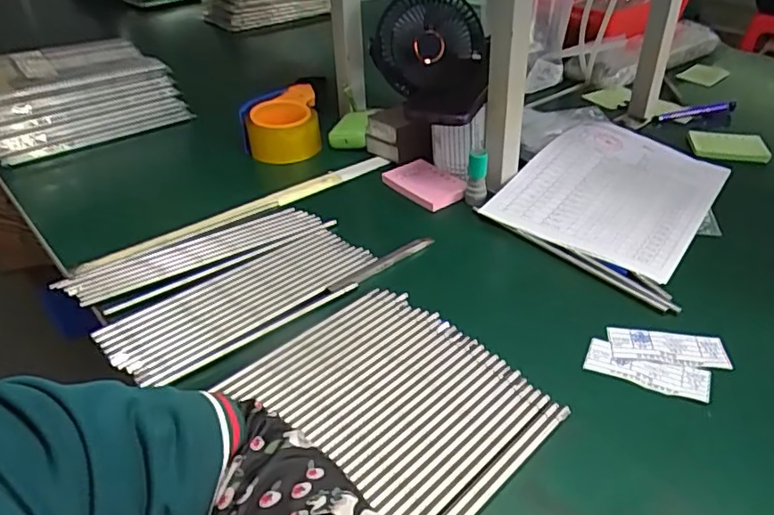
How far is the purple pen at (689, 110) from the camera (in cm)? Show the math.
Edge pixels: (652, 118), (736, 105)
Real size across the line of sight ~ 13.2 cm
Size in the image = sqrt((736 - 652)**2 + (118 - 105)**2) = 85 px
Focal length ~ 590 px
Depth = focal length * real size / size in the image = 590 * 13.2 / 85 = 91.6 cm
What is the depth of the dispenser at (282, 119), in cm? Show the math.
Edge pixels: (288, 86), (288, 164)
Real size across the line of sight ~ 10.9 cm
Size in the image = 164 - 86 = 78 px
Depth = focal length * real size / size in the image = 590 * 10.9 / 78 = 82.4 cm
